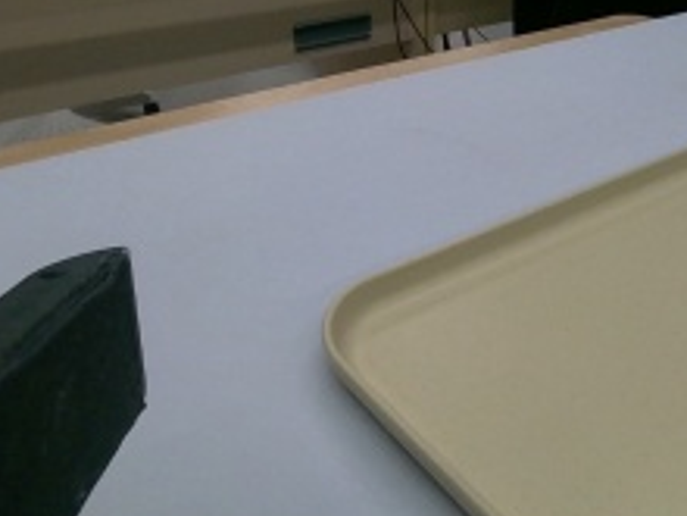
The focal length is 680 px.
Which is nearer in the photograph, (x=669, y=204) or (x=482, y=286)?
(x=482, y=286)

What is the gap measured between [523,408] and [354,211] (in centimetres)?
14.5

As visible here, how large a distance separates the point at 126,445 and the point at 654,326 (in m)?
0.179

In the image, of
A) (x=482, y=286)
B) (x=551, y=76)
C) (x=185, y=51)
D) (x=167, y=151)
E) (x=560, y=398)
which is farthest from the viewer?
(x=185, y=51)

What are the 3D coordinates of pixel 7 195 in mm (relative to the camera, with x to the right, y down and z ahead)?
(-173, -33, 360)

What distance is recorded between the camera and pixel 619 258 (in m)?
0.273

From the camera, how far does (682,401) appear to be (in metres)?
0.203

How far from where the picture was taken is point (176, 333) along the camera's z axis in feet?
0.825

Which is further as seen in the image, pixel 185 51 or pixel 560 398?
pixel 185 51

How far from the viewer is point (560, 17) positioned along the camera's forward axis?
1.316 metres

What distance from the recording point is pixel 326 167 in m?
0.369

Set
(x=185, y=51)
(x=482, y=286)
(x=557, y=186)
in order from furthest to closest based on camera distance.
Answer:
(x=185, y=51), (x=557, y=186), (x=482, y=286)

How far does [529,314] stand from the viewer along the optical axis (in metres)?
0.245

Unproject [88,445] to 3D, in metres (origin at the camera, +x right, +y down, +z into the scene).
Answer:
(-0.029, 0.022, 0.081)

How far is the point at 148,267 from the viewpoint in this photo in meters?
0.292

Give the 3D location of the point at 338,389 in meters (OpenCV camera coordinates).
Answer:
(-0.001, 0.042, 0.221)

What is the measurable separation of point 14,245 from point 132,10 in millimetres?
1140

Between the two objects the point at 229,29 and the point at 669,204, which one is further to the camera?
the point at 229,29

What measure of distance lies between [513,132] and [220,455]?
0.273 meters

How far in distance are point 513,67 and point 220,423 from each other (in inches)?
15.56

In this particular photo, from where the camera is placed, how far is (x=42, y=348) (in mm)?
72

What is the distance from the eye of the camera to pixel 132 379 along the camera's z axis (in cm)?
9.1

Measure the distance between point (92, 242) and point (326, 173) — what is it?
4.77 inches
